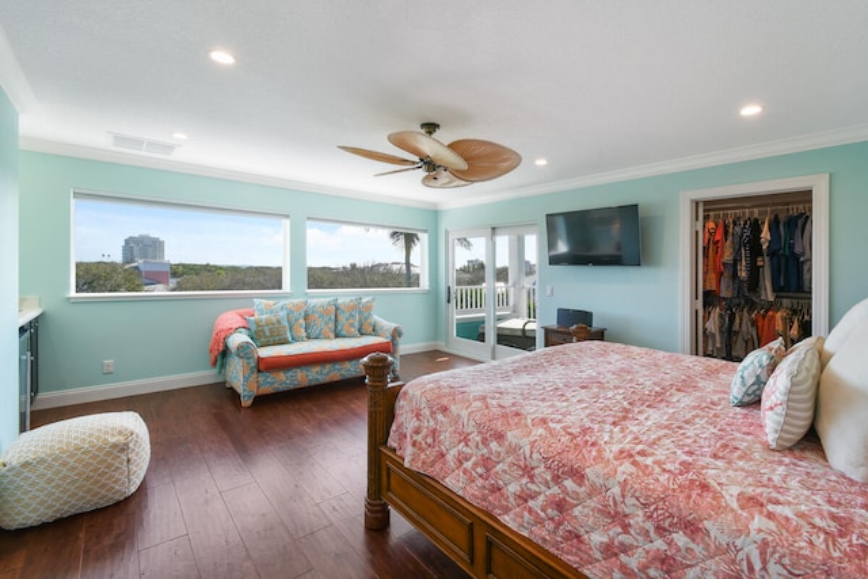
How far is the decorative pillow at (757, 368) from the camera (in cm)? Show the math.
Edges: (779, 337), (740, 407)
Actual size ~ 31.1 cm
Size in the image = sqrt((779 - 740)**2 + (407 - 337)**2) = 80 px
Focal length ~ 400 px
Distance from the camera = focal length * actual size / size in the image = 400 * 31.1 / 80 = 155.5 cm
